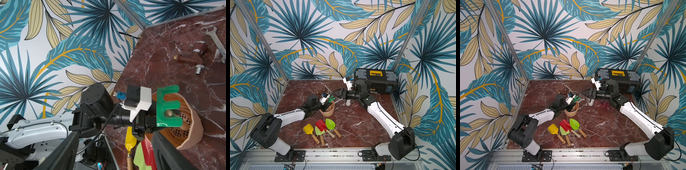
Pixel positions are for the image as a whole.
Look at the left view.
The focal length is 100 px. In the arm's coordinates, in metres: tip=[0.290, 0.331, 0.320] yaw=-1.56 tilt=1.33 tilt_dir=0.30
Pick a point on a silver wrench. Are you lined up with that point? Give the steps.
Silver wrench: at (219, 46)
Going straight down, the gripper lands at: (210, 161)
Offset right in the image ≈ 0.167 m
Offset up in the image ≈ 0.261 m
Image right, in the arm's axes = (cos(yaw), sin(yaw)) = (cos(-1.56), sin(-1.56)) = (0.011, -1.000)
Image up, in the arm's axes = (-sin(yaw), cos(yaw)) = (1.000, 0.011)
Move = offset right × image right + offset up × image up = 0.167 × (0.011, -1.000) + 0.261 × (1.000, 0.011) = (0.263, -0.164) m
Goal = tip + move = (0.290, 0.331) + (0.263, -0.164) = (0.553, 0.167) m
Length of the move = √(0.263² + (-0.164)²) = 0.310 m
Lined up (within 0.02 m)? 0.310 ≥ 0.02, so no
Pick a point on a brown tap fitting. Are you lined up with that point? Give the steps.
Brown tap fitting: at (193, 58)
Going straight down, the gripper lands at: (210, 161)
Offset right in the image ≈ 0.096 m (measured in the arm's xy plane; from this camera angle, the point appears left of the landing spot)
Offset up in the image ≈ 0.259 m
Image right, in the arm's axes = (cos(yaw), sin(yaw)) = (cos(-1.56), sin(-1.56)) = (0.011, -1.000)
Image up, in the arm's axes = (-sin(yaw), cos(yaw)) = (1.000, 0.011)
Move = offset right × image right + offset up × image up = 0.096 × (0.011, -1.000) + 0.259 × (1.000, 0.011) = (0.260, -0.093) m
Goal = tip + move = (0.290, 0.331) + (0.260, -0.093) = (0.550, 0.238) m
Length of the move = √(0.260² + (-0.093)²) = 0.276 m
Lined up (within 0.02 m)? 0.276 ≥ 0.02, so no
